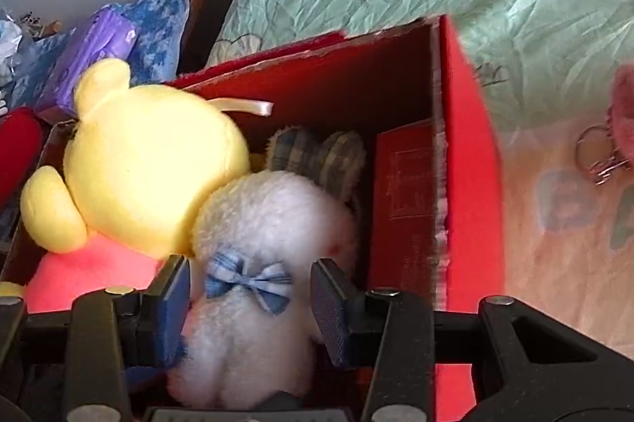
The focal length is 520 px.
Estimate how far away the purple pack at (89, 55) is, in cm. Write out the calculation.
Real span ≈ 17.1 cm
Opposite edges: (38, 116), (123, 17)
Span in the image = sqrt((123 - 38)^2 + (116 - 17)^2) = 130 px
Distance from the camera = focal length * real span / span in the image = 520 * 17.1 / 130 = 68.4 cm
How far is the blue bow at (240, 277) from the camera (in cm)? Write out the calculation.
Real span ≈ 3.7 cm
Opposite edges: (207, 269), (290, 291)
Span in the image = sqrt((290 - 207)^2 + (291 - 269)^2) = 86 px
Distance from the camera = focal length * real span / span in the image = 520 * 3.7 / 86 = 22.4 cm
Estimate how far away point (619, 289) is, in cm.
21.4
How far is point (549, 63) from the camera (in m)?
0.307
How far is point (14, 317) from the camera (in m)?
0.078
